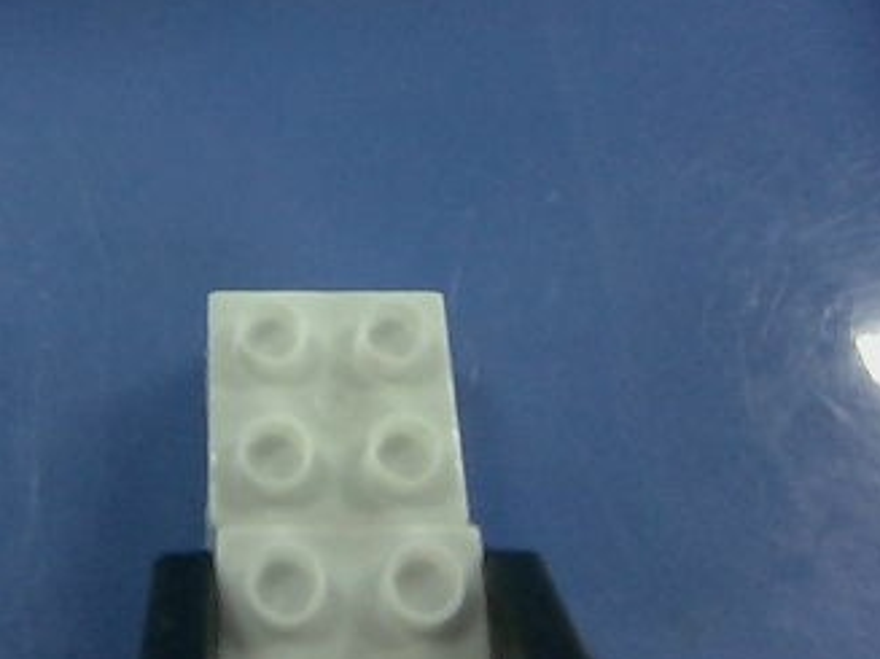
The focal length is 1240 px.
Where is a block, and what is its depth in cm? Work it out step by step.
Position in the image: (332, 426)
Edges: (213, 558), (482, 554)
Span in the image = sqrt((482 - 213)^2 + (558 - 554)^2) = 269 px
True span: about 3.2 cm
Distance = focal length * true span / span in the image = 1240 * 3.2 / 269 = 14.8 cm
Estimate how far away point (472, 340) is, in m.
0.188
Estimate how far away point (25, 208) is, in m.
0.196
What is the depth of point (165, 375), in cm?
18.2
